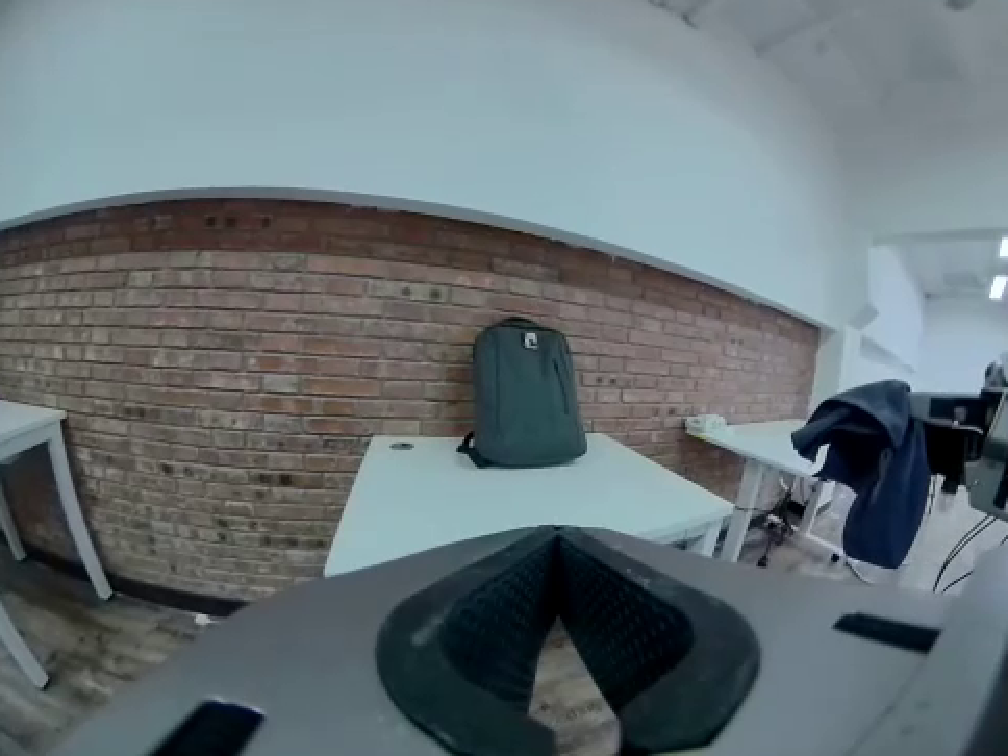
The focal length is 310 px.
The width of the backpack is twenty-seven centimetres.
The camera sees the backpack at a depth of seventy-six centimetres.
